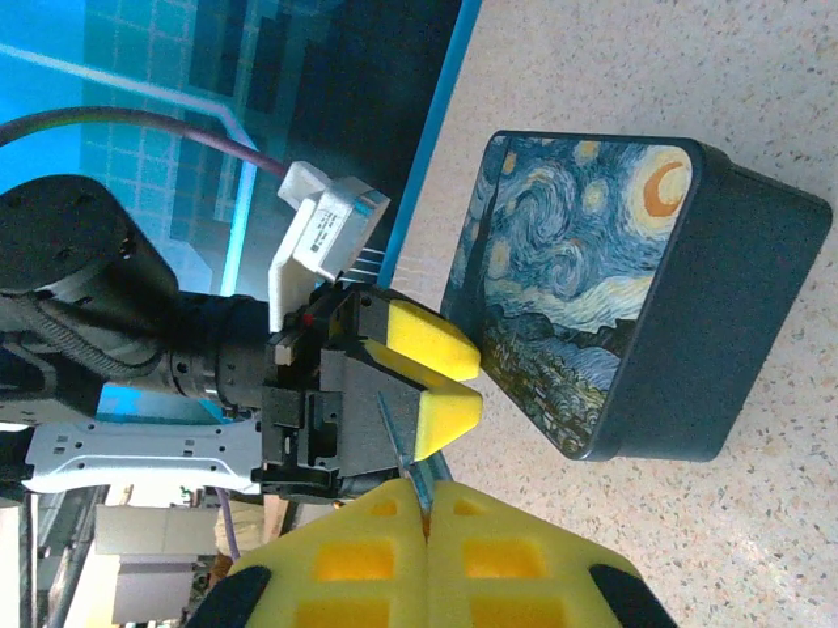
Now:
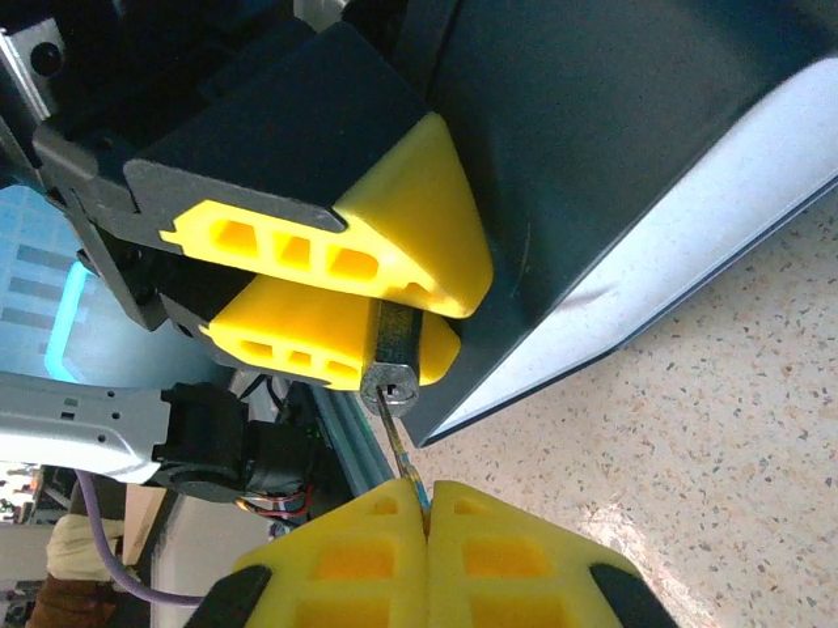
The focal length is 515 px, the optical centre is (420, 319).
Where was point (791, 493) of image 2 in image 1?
[740, 521]
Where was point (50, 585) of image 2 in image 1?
[220, 560]
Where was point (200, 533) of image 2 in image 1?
hidden
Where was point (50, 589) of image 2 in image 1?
[220, 564]
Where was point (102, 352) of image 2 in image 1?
hidden
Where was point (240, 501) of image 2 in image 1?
[336, 503]
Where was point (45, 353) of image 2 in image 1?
hidden
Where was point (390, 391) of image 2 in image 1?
moved
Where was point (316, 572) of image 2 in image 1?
on the gripper
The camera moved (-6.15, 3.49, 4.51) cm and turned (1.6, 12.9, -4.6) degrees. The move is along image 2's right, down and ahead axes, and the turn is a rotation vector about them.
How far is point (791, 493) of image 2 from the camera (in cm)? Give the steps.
In image 1: (740, 521)
Lens distortion: small
Without the rotation = (740, 521) rotated by (-1.6, -12.9, 4.6) degrees = (584, 535)
Shift in x = 584 - 791 = -207 px
Pixels from centre = 584 - 420 = 164 px
Depth = (focal length × move right - pixels from centre × move ahead) / shift = (515 × (-6.15) - 164 × 4.51) / (-207) = (-3167.25 - 739.64) / (-207) = -3906.89 / (-207) = 18.9 cm
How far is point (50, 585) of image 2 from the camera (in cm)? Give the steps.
In image 1: (220, 560)
Lens distortion: small
Without the rotation = (220, 560) rotated by (-1.6, -12.9, 4.6) degrees = (43, 587)
Shift in x = 43 - 50 = -7 px, too small to triangulate
Depth ≈ 254.2 cm
